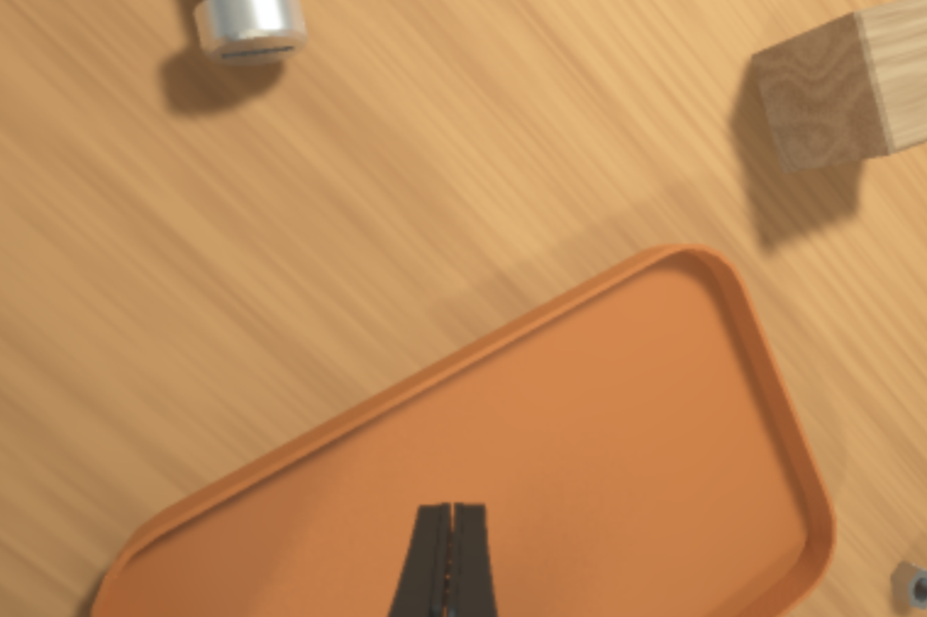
<question>left or right of the jaws: the tray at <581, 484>
Reply in plain English.</question>
<answer>Measured against the claw, the tray lies right.</answer>
<question>camera to the bolt distance pls
Give it in metres. A rough figure will do. Reply in plain English.</question>
<answer>The distance from the camera to the bolt is 0.17 m.</answer>
<question>I need the approach-axis distance from the fingertips to the nut. Give it in metres. A rough figure will do. Reply in plain English.</question>
<answer>Along the gripper's pointing direction, the nut lies ahead of the fingertips by 0.11 m.</answer>
<question>Using the camera on the wrist, should the hand be nudged up or down to point right at the bolt? Reply in plain English.</question>
<answer>Aiming the end effector at the bolt requires, in the camera image, a move up.</answer>
<question>For a student exercise: find the displacement, in the gripper frame, from the fingertips to the cube. Give it in metres. A rough figure will do. Reply in plain English.</question>
<answer>The fingertips will meet the cube after a gripper-frame move of 0.14 m right, 0.09 m up and 0.11 m forward.</answer>
<question>How far is the bolt laterally from where the fingertips are? Give it in metres. A rough figure will do. Reply in plain English.</question>
<answer>Compared with the fingertips, the bolt sits off to the side by 0.06 m left.</answer>
<question>Would the hand remain short of the surface at <137, 91> following a 0.03 m forward move along its axis?</question>
<answer>yes</answer>
